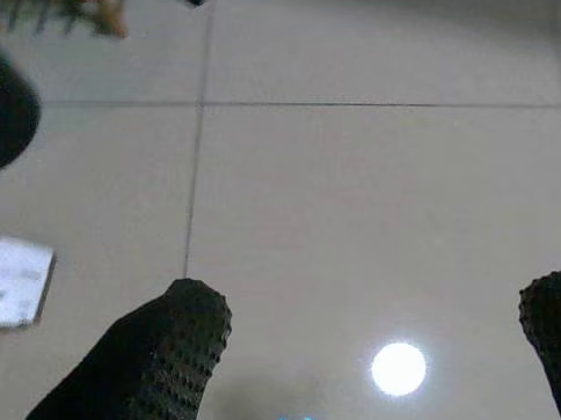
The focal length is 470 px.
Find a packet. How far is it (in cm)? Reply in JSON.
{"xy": [7, 285], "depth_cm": 59.6}
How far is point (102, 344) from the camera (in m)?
0.07
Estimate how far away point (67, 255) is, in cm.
65.8
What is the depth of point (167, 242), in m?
0.67
